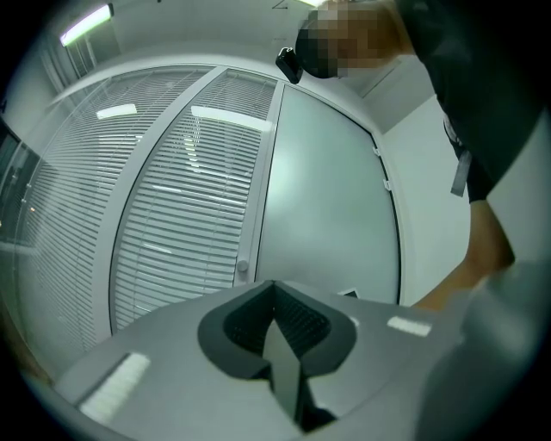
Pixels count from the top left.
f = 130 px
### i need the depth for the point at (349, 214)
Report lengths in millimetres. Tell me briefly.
The point at (349, 214) is at a depth of 498mm.

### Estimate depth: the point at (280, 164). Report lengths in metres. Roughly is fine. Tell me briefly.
The range from the camera to the point at (280, 164) is 0.46m.

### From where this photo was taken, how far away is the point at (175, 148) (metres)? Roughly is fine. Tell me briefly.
From where the picture was taken, the point at (175, 148) is about 0.35m away.

